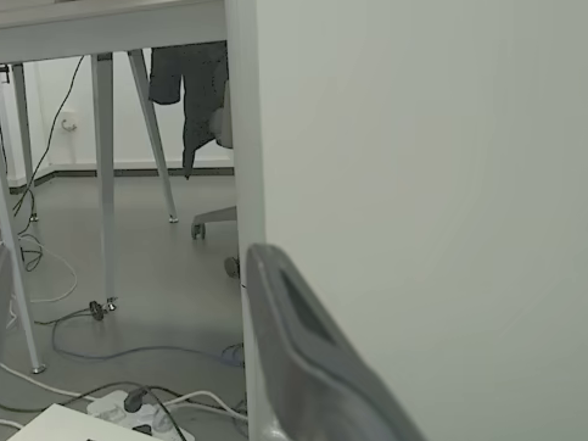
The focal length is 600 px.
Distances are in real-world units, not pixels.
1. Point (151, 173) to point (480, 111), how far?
Looks like 259.9 cm.
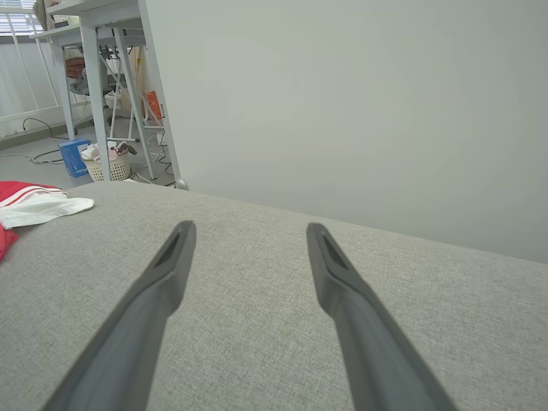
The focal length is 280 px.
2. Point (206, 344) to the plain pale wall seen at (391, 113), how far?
Looks like 42.9 cm.
